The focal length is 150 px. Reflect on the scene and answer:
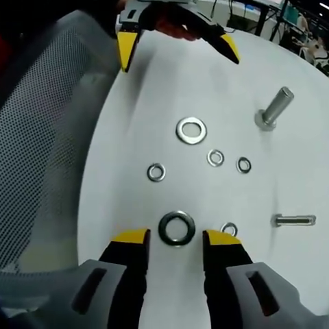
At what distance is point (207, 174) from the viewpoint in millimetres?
144

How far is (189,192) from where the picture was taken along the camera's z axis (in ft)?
0.458

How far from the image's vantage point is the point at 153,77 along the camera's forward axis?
0.649 feet

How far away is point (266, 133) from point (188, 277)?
19.6 cm

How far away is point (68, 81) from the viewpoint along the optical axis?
15.3 centimetres

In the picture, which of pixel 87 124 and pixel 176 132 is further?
pixel 87 124

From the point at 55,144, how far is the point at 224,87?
249 mm

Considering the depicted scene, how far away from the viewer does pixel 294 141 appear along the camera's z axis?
0.492 feet

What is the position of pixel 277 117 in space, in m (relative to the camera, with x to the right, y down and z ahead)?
(0.138, -0.060, 0.132)

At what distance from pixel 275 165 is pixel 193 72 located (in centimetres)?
18.4

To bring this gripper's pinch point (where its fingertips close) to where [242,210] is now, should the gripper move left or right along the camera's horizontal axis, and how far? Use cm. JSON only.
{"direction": "right", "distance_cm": 7.1}

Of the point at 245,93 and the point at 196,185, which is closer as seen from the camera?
the point at 196,185

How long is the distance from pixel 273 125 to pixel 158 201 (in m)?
0.172

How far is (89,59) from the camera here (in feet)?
0.576

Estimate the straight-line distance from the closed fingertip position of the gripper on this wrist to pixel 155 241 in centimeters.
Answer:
2.1

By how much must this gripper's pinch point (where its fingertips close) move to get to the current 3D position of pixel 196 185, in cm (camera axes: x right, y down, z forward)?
(2.3, -4.4, 1.8)

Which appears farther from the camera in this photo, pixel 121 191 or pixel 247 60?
pixel 247 60

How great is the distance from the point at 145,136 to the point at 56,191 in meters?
0.136

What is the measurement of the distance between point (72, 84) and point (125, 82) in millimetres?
85

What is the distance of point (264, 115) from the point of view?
146 millimetres

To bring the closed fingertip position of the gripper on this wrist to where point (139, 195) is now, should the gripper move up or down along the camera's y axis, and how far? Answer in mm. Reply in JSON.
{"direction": "up", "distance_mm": 34}

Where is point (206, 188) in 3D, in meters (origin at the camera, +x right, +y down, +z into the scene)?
(0.042, 0.024, 0.140)

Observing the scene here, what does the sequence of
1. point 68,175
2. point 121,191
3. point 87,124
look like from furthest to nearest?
point 87,124
point 68,175
point 121,191

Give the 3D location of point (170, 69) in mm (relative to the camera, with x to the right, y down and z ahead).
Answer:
(8, -156, 203)

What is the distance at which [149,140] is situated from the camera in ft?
0.528

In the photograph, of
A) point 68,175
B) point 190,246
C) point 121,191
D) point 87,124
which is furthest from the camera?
point 87,124

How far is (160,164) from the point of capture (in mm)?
150
